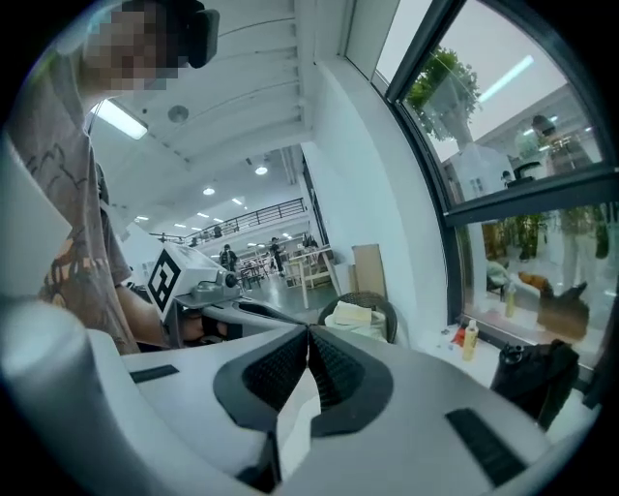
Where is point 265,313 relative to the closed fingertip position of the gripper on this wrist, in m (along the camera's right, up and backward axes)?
(-0.054, -0.029, -0.075)

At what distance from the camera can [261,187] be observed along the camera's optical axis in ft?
16.808

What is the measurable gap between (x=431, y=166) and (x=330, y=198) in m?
1.494

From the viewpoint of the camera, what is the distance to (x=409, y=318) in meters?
0.749

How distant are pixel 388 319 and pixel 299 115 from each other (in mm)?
2557

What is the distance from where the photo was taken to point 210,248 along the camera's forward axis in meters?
5.320

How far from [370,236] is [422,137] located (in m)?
0.756

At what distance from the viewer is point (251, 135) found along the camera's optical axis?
167.7 cm

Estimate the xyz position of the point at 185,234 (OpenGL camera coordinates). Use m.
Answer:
(-5.439, 0.735, -5.143)

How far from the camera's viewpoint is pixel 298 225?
17.583ft

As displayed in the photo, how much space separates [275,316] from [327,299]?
213.1cm

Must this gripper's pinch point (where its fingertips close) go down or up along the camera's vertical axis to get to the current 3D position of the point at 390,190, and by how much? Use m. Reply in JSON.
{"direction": "up", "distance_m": 0.373}

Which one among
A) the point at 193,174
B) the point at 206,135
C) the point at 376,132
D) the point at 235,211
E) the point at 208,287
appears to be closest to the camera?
the point at 208,287

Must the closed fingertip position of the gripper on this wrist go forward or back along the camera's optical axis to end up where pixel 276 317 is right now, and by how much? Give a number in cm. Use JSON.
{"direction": "forward", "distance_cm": 6.7}

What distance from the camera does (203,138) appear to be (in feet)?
4.580

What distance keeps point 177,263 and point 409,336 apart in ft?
3.748

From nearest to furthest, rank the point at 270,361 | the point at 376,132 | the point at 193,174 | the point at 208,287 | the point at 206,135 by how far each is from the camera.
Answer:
the point at 270,361
the point at 208,287
the point at 376,132
the point at 206,135
the point at 193,174

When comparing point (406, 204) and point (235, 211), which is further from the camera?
point (235, 211)

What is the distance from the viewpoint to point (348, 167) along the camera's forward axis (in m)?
1.080

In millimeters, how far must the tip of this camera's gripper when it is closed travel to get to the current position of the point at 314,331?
14

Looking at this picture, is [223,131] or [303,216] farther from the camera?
[303,216]

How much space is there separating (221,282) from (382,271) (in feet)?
3.554

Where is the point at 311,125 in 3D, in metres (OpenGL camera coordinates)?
(0.013, 1.730, -1.630)

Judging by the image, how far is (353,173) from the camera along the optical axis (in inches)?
40.87

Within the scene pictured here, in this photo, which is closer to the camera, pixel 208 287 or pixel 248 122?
pixel 208 287

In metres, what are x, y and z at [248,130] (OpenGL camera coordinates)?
(-0.877, 1.694, -1.593)

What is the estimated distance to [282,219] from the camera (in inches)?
209.59
